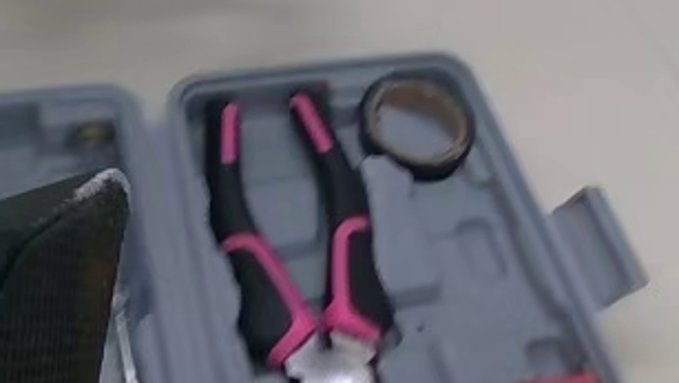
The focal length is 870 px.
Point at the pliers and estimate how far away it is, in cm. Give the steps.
Position in the image: (324, 348)
Endpoints: (242, 331), (387, 298)
Apparent size = √((387 − 242)² + (331 − 298)²) = 149 px
Physical size ≈ 4.6 cm
Distance = focal length × physical size / apparent size = 870 × 4.6 / 149 = 26.9 cm
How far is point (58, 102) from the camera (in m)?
0.29
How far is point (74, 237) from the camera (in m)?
0.08
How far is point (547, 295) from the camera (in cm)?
28.6
